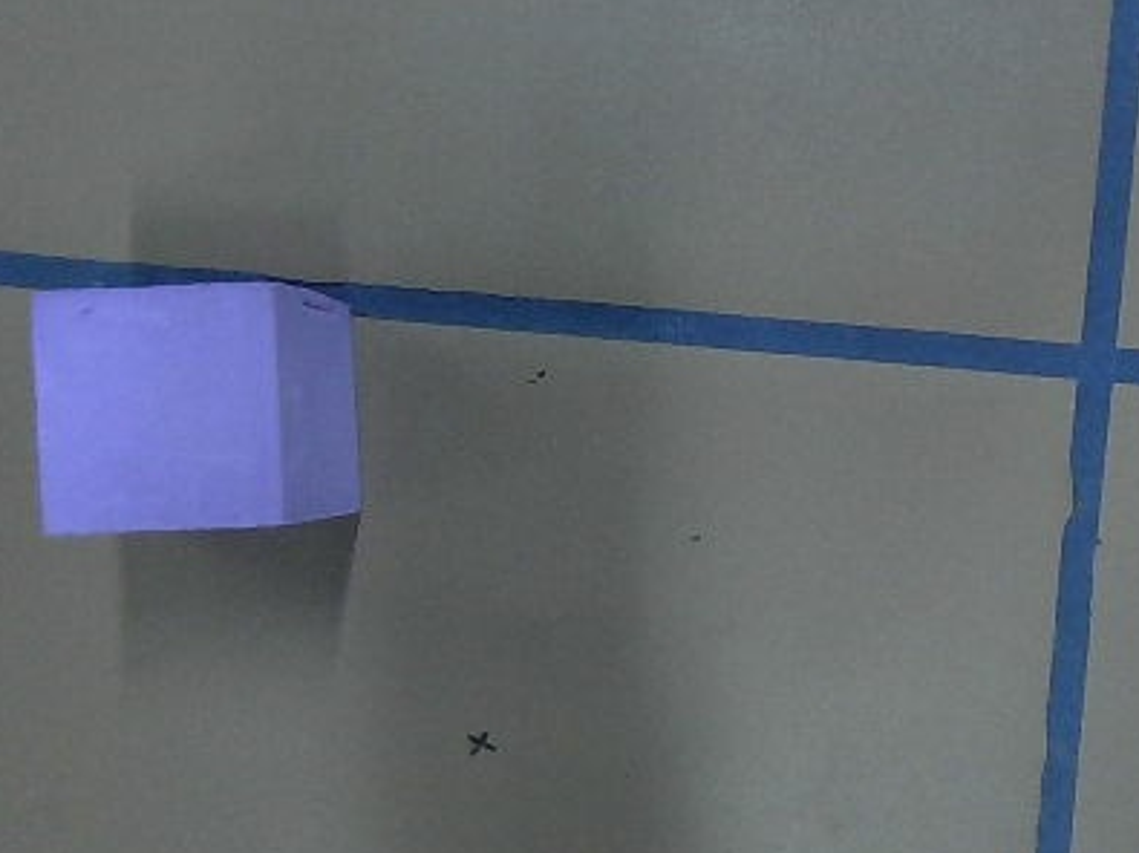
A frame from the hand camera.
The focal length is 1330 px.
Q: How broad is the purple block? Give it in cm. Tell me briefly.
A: Around 7.8 centimeters across.
